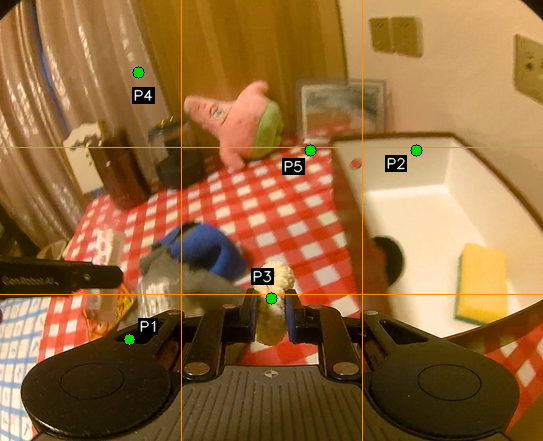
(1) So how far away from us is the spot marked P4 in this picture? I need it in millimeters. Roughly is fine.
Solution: Approx. 1046 millimeters.
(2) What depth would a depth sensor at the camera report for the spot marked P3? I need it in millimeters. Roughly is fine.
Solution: Approx. 129 millimeters.
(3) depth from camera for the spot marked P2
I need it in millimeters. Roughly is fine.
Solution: Approx. 374 millimeters.
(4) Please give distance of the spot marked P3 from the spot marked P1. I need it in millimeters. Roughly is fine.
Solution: Approx. 76 millimeters.
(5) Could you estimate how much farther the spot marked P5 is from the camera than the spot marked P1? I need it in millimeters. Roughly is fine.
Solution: Approx. 536 millimeters.
